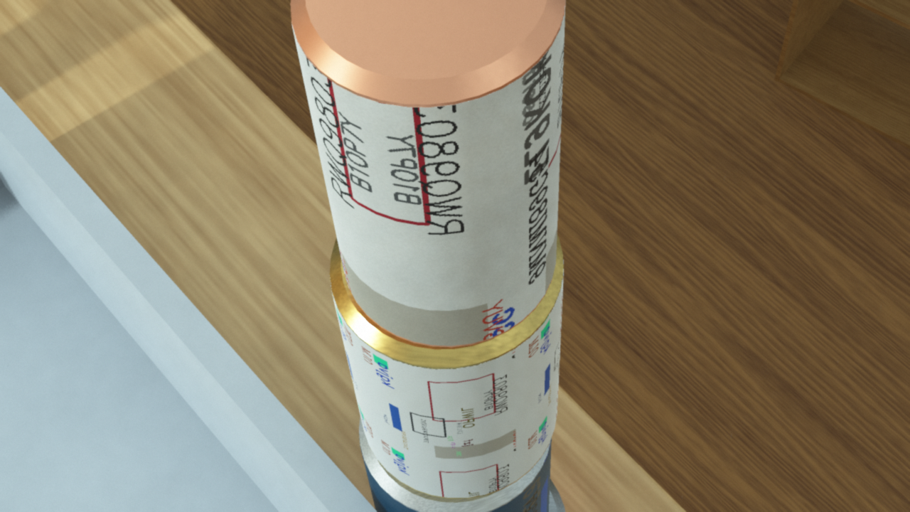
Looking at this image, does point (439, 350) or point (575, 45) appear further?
point (575, 45)

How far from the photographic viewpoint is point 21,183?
69.0cm

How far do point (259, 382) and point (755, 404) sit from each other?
118.5 centimetres

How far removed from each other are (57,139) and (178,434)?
21.2cm

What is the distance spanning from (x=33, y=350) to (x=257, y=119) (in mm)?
184

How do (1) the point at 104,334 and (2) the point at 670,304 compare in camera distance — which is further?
(2) the point at 670,304

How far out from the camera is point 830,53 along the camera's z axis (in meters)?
1.931

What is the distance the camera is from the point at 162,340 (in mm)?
618

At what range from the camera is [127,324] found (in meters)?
0.689

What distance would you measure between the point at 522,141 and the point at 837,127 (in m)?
1.626

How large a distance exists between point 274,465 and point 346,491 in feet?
0.171

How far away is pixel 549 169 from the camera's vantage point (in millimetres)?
357

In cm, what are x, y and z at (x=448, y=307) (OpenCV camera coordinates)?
(-0.2, 1.5, 38.3)

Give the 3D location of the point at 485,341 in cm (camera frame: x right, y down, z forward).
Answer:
(0.9, 2.6, 40.8)

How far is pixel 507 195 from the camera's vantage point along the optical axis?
13.61 inches

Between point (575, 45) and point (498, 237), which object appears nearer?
point (498, 237)

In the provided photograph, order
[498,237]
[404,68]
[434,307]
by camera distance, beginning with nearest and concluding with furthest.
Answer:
[404,68], [498,237], [434,307]

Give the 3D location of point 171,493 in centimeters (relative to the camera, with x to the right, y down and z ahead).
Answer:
(-13.8, 11.5, 65.8)

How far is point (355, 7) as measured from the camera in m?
0.318

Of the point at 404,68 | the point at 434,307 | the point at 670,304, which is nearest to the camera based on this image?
the point at 404,68

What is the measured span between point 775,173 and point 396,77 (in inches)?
62.62

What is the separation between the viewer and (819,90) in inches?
74.62

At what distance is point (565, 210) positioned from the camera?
5.949 ft
